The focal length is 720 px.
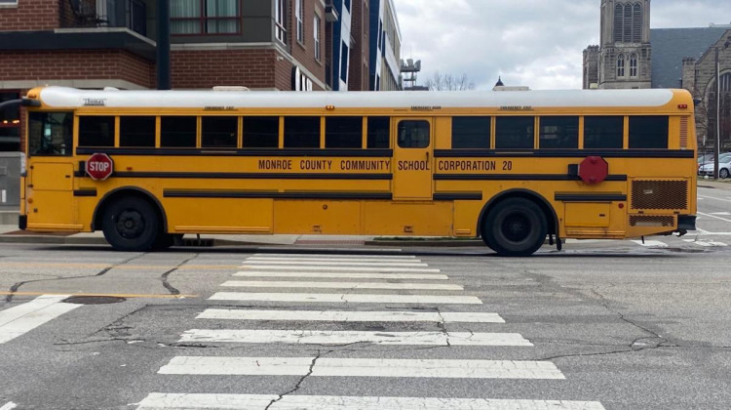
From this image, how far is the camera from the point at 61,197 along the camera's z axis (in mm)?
13531

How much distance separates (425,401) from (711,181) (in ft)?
152

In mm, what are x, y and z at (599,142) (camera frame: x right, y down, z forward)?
(4257, -1142, 13016)

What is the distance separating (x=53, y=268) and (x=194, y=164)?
358 cm

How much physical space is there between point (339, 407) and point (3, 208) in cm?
1785

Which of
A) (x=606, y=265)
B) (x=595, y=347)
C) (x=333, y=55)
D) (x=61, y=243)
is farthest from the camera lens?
(x=333, y=55)

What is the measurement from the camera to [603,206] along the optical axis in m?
13.0

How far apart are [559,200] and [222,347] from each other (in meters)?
8.56

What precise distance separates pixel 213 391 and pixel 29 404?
1165 millimetres

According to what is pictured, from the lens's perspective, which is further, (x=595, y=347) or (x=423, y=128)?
(x=423, y=128)

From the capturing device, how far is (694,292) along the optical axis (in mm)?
9188

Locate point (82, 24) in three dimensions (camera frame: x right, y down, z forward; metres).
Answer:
(-7.81, -4.96, 19.77)

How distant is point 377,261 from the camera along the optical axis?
41.8ft

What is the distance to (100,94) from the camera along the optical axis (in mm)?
13555

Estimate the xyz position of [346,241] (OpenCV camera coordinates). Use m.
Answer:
(-0.45, 0.86, 16.81)

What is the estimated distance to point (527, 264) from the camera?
1221cm

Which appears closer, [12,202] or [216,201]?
[216,201]

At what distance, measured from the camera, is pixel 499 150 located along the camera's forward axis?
13117mm

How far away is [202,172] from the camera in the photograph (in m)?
13.5

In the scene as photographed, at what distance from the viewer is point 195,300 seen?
8.20 m

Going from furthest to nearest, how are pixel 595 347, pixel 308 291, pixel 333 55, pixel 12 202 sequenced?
pixel 333 55 → pixel 12 202 → pixel 308 291 → pixel 595 347

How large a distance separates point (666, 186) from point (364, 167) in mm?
5470

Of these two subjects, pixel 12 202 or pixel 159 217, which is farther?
pixel 12 202
